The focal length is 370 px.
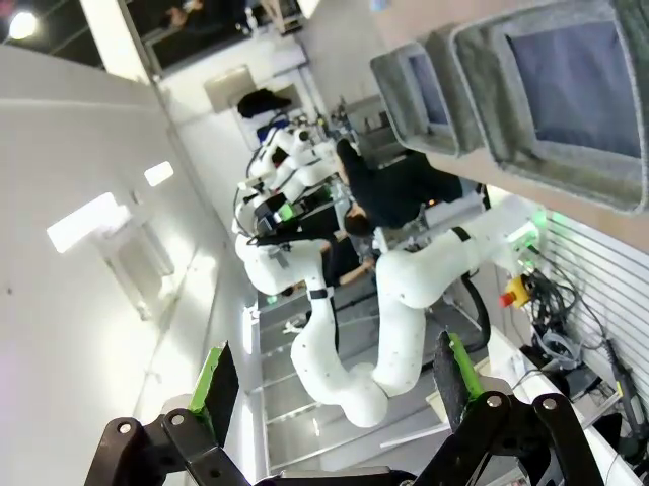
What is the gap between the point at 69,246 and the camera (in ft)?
6.70

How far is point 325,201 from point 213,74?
154.35 inches

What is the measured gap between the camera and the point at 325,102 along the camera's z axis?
5612 millimetres

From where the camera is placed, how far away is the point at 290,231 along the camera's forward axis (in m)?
0.77

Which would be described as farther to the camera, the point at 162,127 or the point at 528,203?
the point at 162,127

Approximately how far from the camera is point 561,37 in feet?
1.05

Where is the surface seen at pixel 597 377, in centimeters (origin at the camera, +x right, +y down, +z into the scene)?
(72.5, 32.9, 75.0)

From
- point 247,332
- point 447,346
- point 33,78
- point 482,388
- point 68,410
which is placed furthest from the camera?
point 247,332

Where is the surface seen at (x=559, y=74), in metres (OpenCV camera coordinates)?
(0.297, -0.226, 0.361)

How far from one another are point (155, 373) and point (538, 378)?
7.931 ft

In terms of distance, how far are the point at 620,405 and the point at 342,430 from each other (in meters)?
3.33

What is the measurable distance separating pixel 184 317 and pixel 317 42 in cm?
377.6

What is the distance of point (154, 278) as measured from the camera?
3.09m

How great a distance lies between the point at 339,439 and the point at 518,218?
10.954 ft

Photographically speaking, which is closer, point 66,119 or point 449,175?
point 449,175

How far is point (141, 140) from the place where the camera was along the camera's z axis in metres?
4.06

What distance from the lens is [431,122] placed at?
31.23 inches

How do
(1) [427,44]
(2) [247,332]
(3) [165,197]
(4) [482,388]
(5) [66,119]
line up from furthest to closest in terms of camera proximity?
(2) [247,332], (3) [165,197], (5) [66,119], (1) [427,44], (4) [482,388]

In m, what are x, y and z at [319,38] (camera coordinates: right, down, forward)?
(-0.051, -2.723, 4.176)

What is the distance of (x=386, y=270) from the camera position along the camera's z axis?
835mm

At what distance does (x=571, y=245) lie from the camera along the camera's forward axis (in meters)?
0.69

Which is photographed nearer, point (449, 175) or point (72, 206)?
point (449, 175)

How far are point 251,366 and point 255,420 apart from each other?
2.877ft
